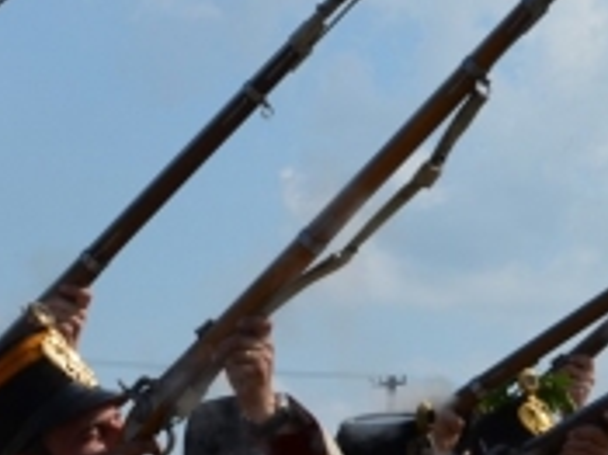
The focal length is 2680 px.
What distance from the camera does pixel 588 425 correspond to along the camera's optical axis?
8.21 metres

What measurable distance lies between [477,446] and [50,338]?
2296 mm

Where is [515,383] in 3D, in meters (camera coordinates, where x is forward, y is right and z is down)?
(9.36, 0.74, 0.55)

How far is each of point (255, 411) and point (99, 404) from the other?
18.0 inches

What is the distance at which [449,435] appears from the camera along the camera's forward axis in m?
9.05

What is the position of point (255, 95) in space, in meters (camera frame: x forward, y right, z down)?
(7.62, -0.14, -0.37)

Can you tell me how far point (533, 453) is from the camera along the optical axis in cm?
820

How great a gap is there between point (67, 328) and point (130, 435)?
1.06 meters

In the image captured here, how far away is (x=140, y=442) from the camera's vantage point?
6737mm

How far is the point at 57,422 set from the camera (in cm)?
698

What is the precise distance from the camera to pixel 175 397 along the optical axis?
679 cm

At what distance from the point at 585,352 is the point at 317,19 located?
9.27 ft

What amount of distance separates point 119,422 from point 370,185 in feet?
3.33

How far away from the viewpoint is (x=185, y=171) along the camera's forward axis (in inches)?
306

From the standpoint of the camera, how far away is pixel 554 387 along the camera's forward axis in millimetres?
10179

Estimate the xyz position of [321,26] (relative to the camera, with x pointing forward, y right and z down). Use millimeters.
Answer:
(7517, 49, -562)

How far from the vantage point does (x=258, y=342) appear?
7.18 meters
